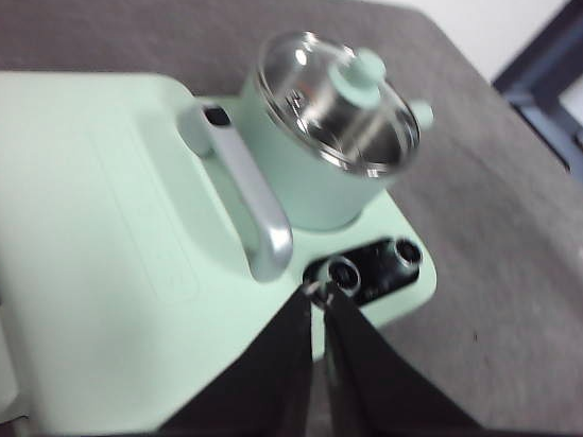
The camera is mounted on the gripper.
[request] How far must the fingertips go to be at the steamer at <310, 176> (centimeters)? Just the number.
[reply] 24.2
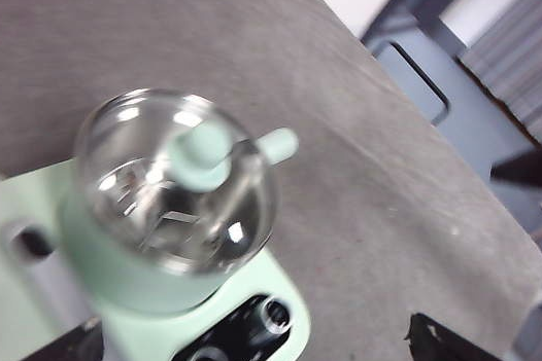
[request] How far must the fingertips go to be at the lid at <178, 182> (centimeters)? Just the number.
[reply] 22.2
